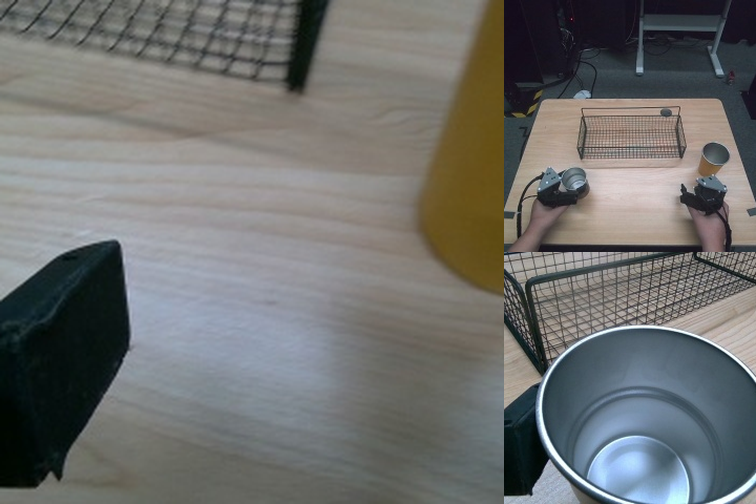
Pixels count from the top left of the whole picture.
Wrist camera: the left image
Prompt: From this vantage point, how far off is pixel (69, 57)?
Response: ~20.6 cm

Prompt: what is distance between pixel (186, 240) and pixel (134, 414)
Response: ~5.6 cm

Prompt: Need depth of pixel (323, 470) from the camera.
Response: ~11.7 cm

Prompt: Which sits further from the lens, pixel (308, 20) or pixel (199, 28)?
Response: pixel (199, 28)

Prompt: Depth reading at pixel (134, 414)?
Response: ~12.3 cm

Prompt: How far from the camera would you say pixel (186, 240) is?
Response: ~15.4 cm

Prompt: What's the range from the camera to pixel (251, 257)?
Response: ~15.2 cm

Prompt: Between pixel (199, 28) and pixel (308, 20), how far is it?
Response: ~7.2 cm

